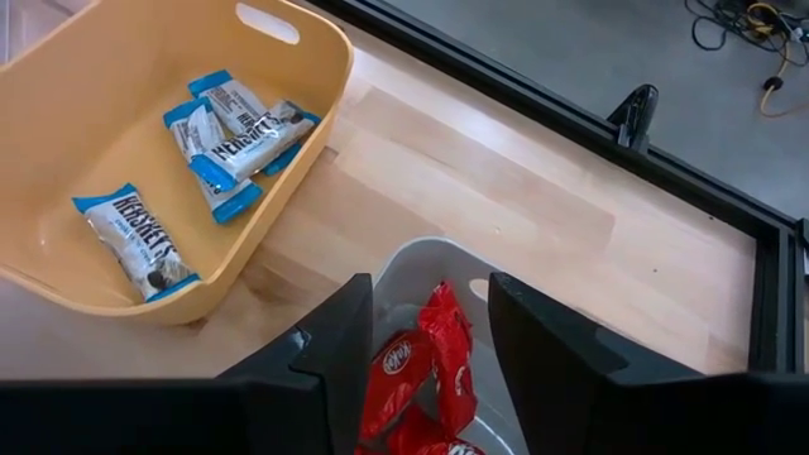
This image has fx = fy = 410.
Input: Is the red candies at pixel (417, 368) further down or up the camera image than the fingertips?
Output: down
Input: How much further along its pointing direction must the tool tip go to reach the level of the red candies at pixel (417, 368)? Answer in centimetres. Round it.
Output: 8
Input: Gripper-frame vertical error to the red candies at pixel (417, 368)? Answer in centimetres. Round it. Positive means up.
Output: -9
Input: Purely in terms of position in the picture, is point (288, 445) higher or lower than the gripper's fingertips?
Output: lower
